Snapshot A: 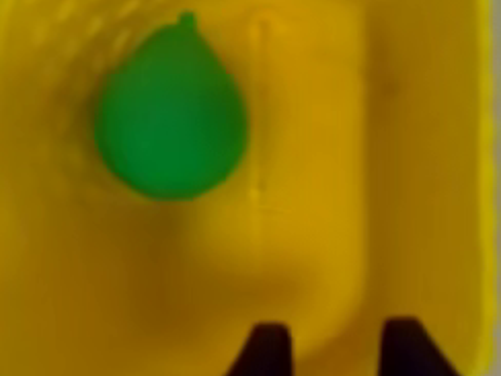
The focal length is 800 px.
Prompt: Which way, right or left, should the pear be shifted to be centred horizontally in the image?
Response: Right.

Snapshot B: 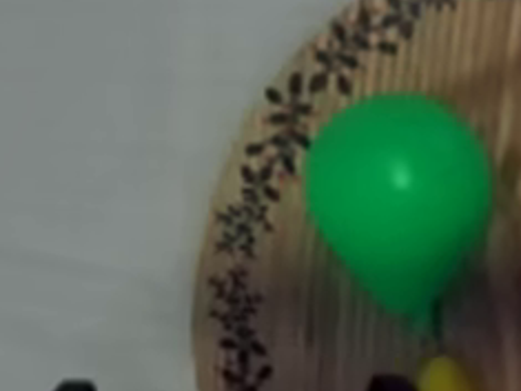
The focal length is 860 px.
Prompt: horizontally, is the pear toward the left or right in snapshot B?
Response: Right.

